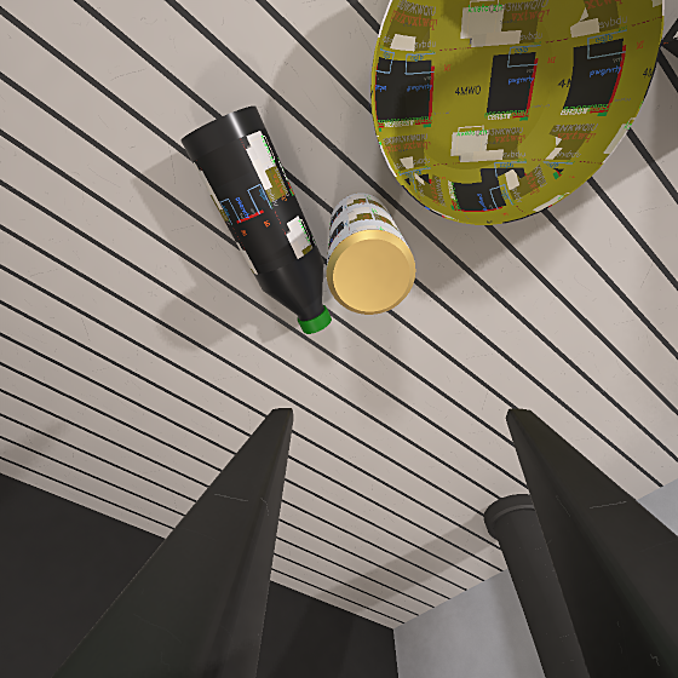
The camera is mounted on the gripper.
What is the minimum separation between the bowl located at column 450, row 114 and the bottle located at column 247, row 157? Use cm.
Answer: 7.4 centimetres.
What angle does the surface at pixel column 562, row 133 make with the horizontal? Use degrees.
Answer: 52°.
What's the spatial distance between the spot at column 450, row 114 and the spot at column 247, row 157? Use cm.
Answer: 16.1 centimetres.
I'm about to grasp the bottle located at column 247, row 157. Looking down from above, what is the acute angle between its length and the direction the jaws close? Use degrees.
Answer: 70°.
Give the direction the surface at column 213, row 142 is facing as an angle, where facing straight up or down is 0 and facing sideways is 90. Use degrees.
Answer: 2°.
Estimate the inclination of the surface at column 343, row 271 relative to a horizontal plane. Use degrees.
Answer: 0°.
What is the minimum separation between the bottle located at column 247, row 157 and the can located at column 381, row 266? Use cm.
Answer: 1.3 centimetres.
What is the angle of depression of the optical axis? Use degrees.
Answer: 60°.
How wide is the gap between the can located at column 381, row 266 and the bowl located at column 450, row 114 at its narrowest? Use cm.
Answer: 2.0 centimetres.
